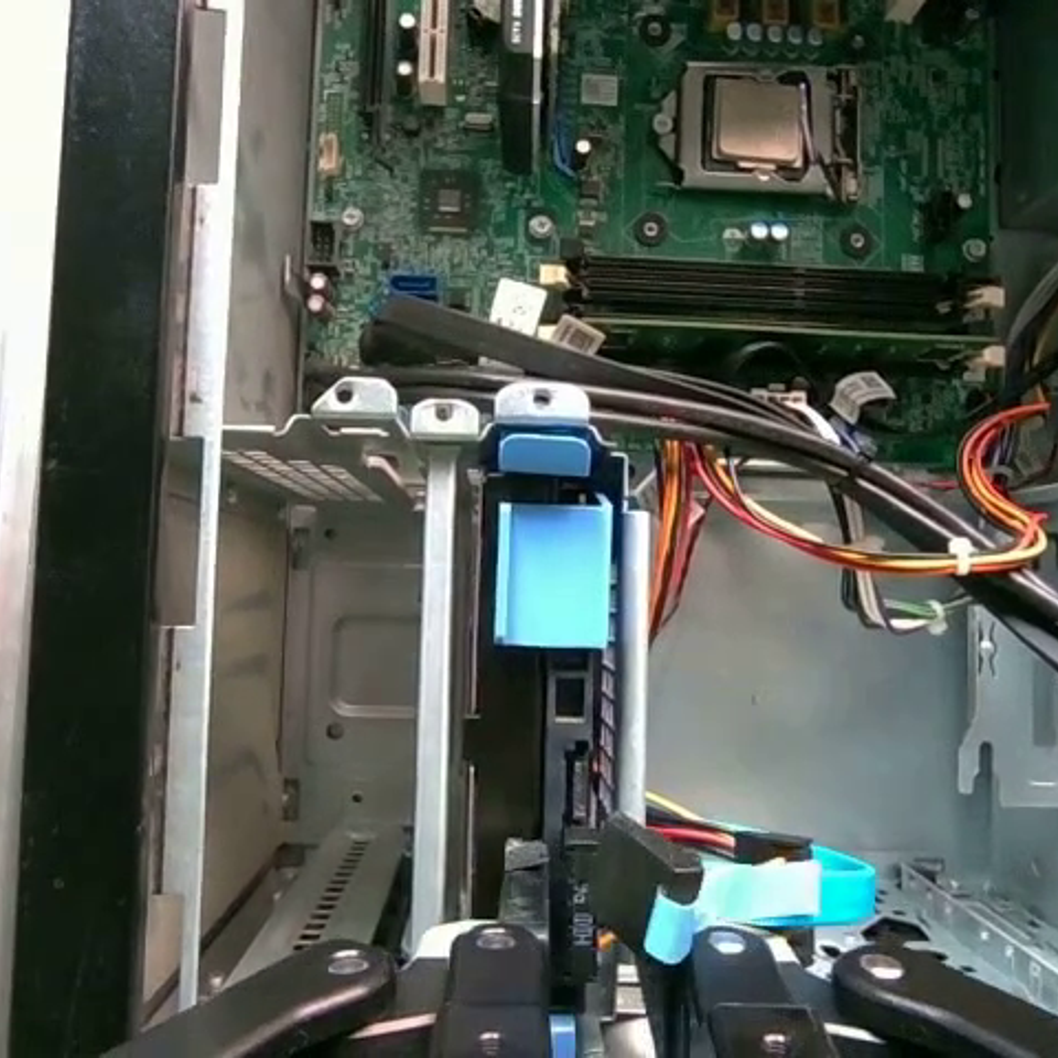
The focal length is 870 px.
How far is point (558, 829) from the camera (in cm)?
15.9
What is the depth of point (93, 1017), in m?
0.134
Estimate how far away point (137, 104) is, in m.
0.142
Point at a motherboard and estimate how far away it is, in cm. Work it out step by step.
Location: (743, 186)
Opposite edges: (309, 231), (992, 231)
Apparent size = 992 - 309 = 683 px
Actual size ≈ 24.4 cm
Distance = focal length * actual size / apparent size = 870 * 24.4 / 683 = 31.1 cm
